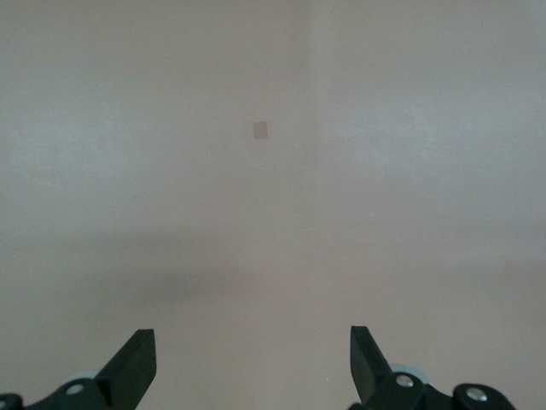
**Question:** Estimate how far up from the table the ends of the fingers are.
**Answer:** The tips are 42.4 cm up.

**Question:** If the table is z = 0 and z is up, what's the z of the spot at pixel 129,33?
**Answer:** Its height is 0.0 cm.

